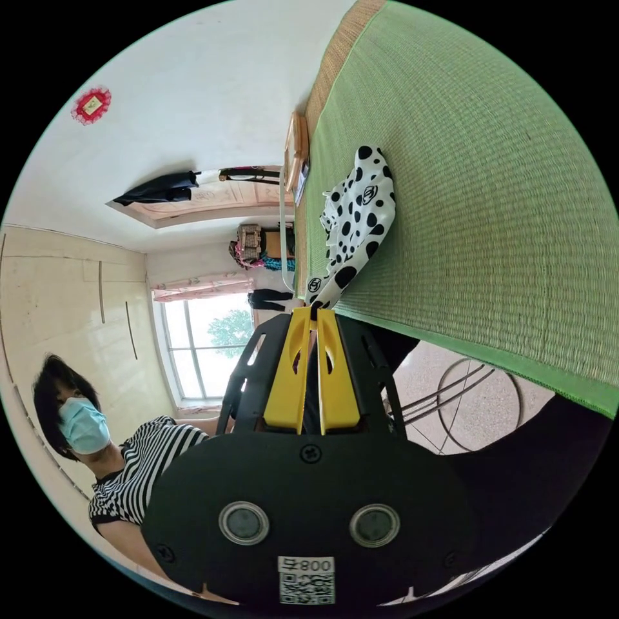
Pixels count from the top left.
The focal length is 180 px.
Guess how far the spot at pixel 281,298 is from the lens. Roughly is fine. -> 10 feet
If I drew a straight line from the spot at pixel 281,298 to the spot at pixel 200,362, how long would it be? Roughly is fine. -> 8 feet
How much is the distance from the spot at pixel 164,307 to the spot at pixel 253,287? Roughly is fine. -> 7 feet
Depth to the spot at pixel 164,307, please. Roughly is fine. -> 10 feet
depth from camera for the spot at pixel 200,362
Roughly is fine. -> 11 feet
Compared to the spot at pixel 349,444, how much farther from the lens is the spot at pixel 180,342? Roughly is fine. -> 11 feet
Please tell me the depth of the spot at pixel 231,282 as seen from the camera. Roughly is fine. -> 10 feet
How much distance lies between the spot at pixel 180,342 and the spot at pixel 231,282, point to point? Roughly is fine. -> 6 feet
